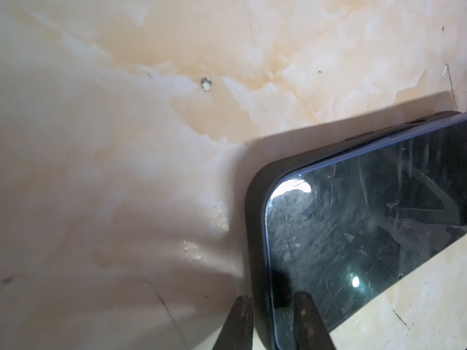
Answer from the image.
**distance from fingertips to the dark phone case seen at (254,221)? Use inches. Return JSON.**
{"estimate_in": 1.3}

